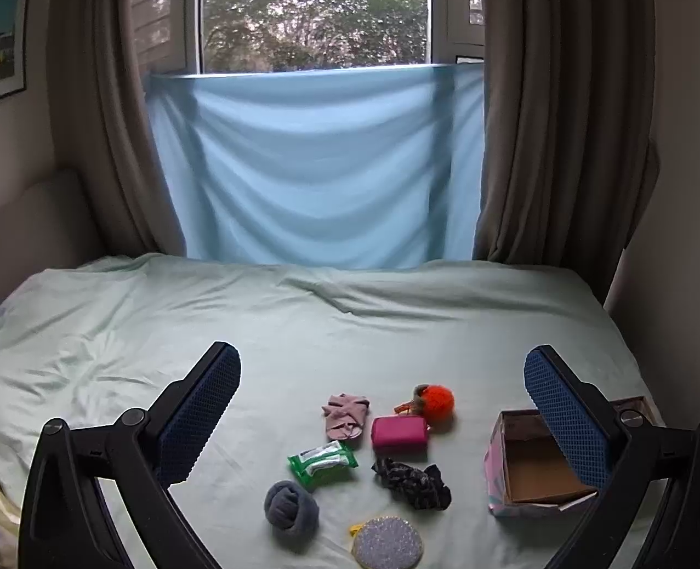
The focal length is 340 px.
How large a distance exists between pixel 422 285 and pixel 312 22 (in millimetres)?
958

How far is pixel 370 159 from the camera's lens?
1038mm

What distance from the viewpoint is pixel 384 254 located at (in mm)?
1221

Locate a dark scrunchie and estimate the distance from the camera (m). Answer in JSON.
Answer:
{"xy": [411, 483], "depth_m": 0.452}

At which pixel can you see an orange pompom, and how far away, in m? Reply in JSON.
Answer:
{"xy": [434, 399], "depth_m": 0.574}

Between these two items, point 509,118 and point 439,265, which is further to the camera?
point 439,265

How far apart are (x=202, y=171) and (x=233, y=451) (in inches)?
38.89

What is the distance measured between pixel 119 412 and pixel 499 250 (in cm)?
109.3

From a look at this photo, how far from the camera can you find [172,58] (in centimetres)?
97.3

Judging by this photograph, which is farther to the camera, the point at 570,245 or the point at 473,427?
the point at 570,245

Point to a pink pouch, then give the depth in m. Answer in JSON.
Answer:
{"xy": [399, 431], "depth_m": 0.545}

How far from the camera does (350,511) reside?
0.46 metres

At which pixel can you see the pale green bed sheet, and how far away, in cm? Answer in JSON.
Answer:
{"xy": [328, 330], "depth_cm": 81.9}

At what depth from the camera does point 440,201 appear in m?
1.09

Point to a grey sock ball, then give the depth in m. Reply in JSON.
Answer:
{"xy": [290, 507], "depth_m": 0.409}

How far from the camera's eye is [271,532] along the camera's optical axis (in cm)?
42.1

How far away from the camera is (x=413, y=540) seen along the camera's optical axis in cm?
39.7

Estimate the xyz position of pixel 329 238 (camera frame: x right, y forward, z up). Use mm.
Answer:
(-74, 1207, 165)

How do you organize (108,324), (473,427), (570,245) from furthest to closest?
(570,245), (108,324), (473,427)

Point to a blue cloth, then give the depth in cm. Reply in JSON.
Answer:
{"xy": [318, 167], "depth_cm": 106.7}

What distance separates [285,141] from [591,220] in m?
1.03

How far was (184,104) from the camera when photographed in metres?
0.99

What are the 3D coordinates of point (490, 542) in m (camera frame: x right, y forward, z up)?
(0.202, 0.373, -0.409)
